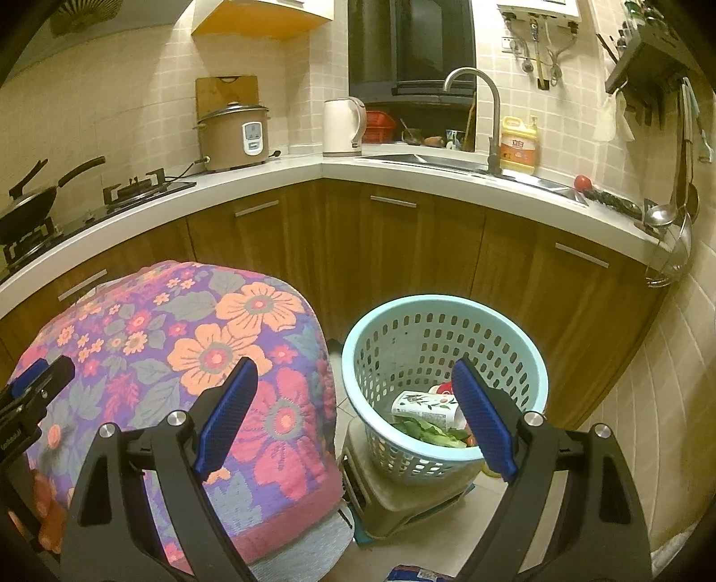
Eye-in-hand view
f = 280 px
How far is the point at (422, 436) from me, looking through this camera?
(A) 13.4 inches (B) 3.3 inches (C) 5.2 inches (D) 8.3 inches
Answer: (A)
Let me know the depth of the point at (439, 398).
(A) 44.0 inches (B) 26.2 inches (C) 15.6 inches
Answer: (C)
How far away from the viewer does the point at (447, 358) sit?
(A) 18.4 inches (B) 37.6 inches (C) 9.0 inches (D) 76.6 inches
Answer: (A)
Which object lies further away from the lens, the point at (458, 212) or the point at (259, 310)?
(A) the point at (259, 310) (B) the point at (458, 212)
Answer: (B)
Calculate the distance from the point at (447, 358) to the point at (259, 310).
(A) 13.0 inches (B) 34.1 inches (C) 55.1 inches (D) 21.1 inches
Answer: (A)
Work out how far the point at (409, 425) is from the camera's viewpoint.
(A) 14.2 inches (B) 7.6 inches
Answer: (A)
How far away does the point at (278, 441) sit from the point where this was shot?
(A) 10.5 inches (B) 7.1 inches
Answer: (B)
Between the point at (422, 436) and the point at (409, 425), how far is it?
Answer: 1.1 inches
